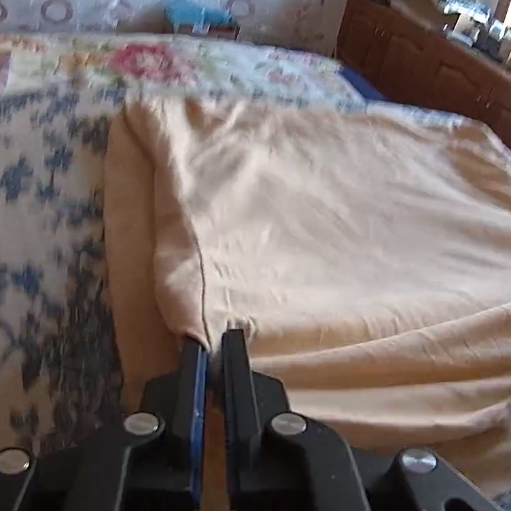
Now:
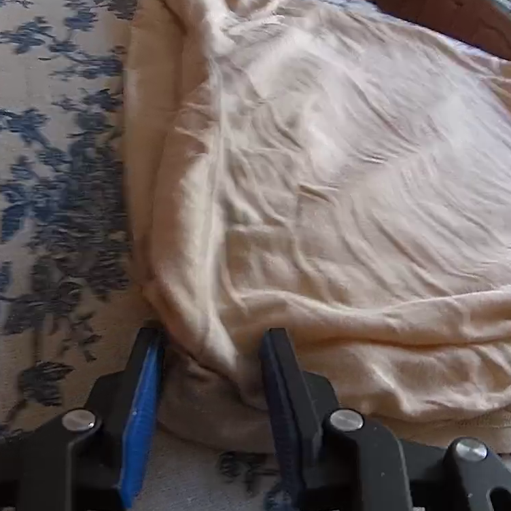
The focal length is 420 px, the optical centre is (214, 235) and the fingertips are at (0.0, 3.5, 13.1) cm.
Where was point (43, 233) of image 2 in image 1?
[57, 380]
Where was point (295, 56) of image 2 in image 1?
[253, 180]
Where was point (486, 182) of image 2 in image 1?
[445, 255]
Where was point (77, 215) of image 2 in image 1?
[82, 362]
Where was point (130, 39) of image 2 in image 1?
[105, 179]
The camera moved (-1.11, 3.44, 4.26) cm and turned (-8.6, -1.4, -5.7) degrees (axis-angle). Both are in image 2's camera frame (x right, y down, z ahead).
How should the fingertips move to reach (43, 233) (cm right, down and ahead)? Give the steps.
Same point in image 1: (57, 380)
Lens distortion: too large to triangulate
Depth ≈ 14.8 cm
Right of the camera ≈ -6.4 cm
Down from the camera ≈ -0.1 cm
Offset = (right, down, depth) - fingertips = (-6.4, -0.1, 14.8) - (0.0, 3.5, 13.1) = (-6.4, -3.6, 1.7) cm
If I closed now, would that point be between the fingertips? no
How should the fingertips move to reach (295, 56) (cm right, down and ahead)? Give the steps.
Same point in image 1: (253, 180)
Lens distortion: too large to triangulate
Depth ≈ 25.2 cm
Right of the camera ≈ 5.2 cm
Down from the camera ≈ -11.7 cm
Offset = (right, down, depth) - fingertips = (5.2, -11.7, 25.2) - (0.0, 3.5, 13.1) = (5.2, -15.2, 12.1) cm
If I closed now, would that point be between the fingertips? no
